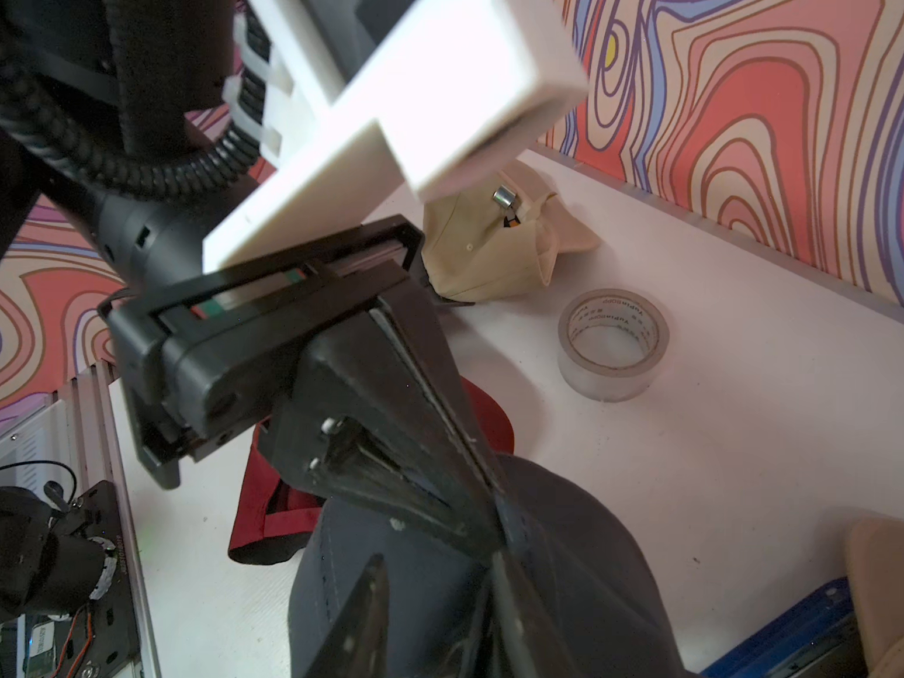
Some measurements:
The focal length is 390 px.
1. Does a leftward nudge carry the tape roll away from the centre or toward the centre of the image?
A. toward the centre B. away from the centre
A.
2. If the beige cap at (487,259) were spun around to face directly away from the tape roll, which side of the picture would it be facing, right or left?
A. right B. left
B.
